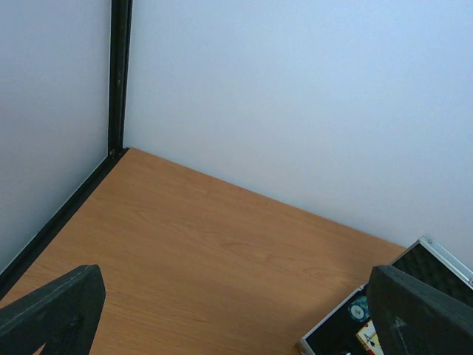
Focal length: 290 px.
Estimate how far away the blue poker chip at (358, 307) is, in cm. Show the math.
Physical size ≈ 4.4 cm
Endpoints: (357, 299), (360, 321)
Size in the image = √((360 − 357)² + (321 − 299)²) = 22 px
Distance = focal length × physical size ÷ size in the image = 290 × 4.4 ÷ 22 = 58.0 cm
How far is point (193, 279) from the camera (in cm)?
56.1
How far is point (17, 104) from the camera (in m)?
0.419
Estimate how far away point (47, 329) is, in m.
0.069
